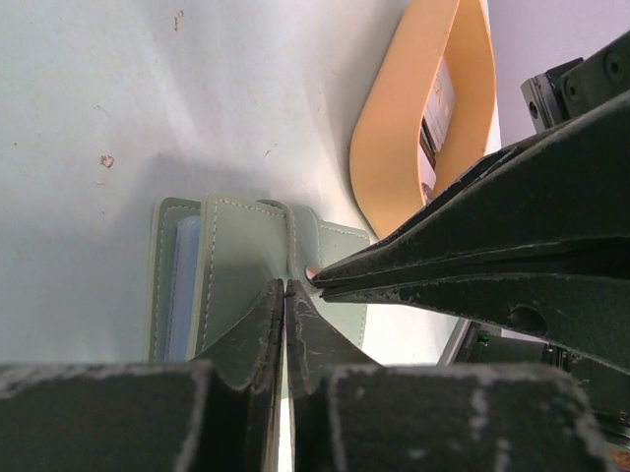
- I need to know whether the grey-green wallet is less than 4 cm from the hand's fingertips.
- yes
